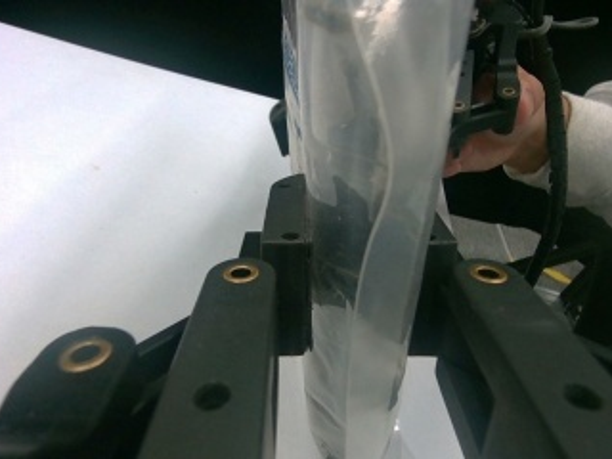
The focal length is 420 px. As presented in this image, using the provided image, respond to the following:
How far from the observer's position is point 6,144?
0.273m

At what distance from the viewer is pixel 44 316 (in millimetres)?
186

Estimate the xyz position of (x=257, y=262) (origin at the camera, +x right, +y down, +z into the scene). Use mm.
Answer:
(-9, 6, 81)

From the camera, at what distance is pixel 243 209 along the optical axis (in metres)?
0.279

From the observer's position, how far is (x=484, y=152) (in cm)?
26.4

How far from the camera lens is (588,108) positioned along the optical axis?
0.285 metres

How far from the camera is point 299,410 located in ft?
0.589

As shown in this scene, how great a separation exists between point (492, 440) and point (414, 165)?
43mm

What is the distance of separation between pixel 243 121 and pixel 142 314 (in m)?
0.227

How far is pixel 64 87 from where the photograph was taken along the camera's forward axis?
0.351 metres

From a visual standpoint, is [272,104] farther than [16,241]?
Yes

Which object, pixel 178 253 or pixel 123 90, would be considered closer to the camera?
pixel 178 253

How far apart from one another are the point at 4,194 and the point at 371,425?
0.244 meters

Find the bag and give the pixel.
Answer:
[370, 115]

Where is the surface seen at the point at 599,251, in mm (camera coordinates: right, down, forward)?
(256, 19, 353)

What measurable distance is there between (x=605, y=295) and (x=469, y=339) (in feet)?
1.238

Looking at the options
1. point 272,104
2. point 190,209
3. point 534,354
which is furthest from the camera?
point 272,104

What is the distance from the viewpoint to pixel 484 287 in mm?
73
